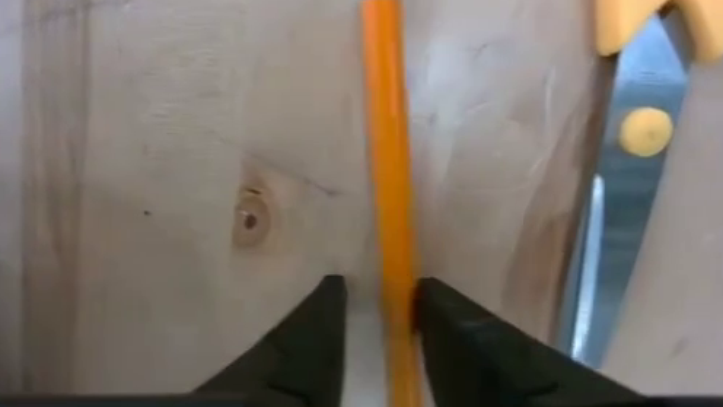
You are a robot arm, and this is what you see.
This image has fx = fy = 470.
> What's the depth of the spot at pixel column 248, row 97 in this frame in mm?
About 83 mm.
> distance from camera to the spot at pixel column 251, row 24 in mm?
Around 80 mm.
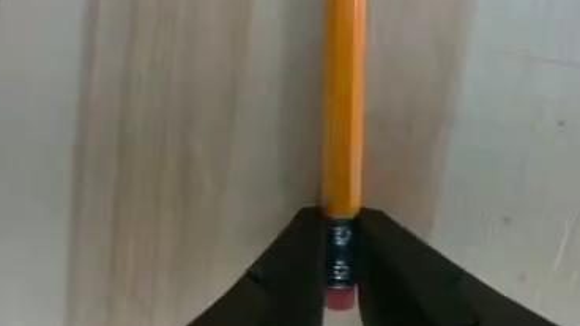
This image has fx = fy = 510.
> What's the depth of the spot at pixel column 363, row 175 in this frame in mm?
About 93 mm.
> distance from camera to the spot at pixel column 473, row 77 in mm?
Around 88 mm.
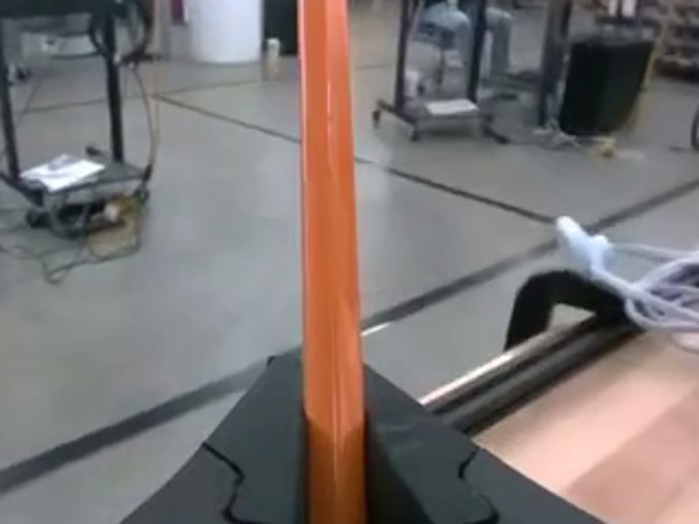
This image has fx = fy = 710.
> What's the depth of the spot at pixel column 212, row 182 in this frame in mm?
About 2921 mm.
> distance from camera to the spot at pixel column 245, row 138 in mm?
Around 3494 mm.
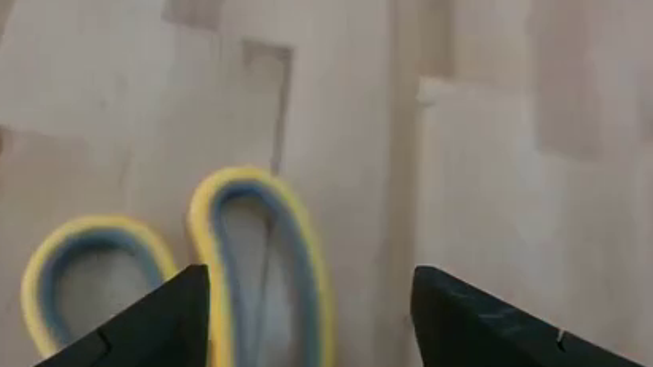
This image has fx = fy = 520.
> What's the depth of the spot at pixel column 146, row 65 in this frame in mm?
About 136 mm.
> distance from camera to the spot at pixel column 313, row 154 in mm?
Around 143 mm.
